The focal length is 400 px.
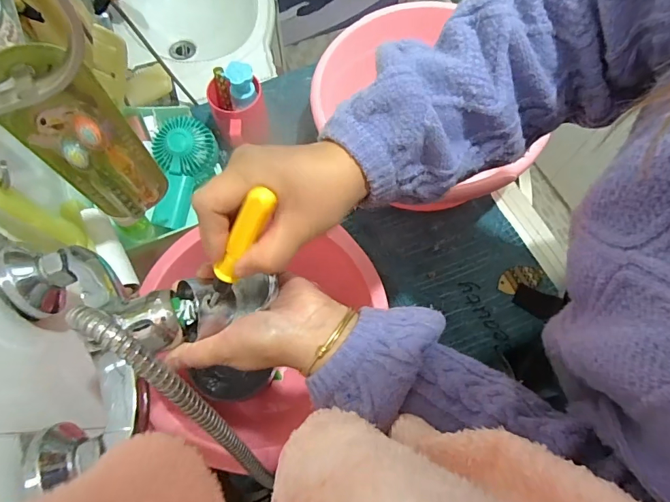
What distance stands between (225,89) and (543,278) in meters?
0.546

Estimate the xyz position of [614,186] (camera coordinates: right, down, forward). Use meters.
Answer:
(0.153, -0.036, 0.221)

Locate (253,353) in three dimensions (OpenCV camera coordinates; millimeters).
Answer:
(-55, 70, 275)

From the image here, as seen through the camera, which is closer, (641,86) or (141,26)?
(641,86)

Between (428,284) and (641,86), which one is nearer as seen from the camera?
(641,86)

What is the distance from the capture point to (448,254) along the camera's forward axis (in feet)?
2.029

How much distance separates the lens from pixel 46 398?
28.5 centimetres

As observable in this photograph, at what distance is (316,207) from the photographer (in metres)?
0.249

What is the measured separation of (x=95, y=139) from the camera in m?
0.302

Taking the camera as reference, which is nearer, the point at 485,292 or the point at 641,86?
the point at 641,86

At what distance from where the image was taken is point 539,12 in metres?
0.256

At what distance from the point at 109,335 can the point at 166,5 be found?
3.089 ft

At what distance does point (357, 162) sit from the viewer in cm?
25.8

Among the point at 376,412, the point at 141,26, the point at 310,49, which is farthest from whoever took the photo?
the point at 310,49

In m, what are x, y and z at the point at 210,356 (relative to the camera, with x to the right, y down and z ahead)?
(-0.087, 0.075, 0.284)

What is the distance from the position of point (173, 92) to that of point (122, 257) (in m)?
0.436

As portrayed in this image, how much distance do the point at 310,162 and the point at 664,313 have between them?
198 millimetres

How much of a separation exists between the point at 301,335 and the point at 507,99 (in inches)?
8.17

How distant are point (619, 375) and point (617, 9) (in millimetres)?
204

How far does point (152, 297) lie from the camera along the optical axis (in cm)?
29.4

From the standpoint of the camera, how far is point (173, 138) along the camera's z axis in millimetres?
489

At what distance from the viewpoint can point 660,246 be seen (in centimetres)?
20.0

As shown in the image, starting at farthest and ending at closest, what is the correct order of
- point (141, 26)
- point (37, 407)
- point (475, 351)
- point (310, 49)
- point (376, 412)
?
point (310, 49) → point (141, 26) → point (475, 351) → point (37, 407) → point (376, 412)
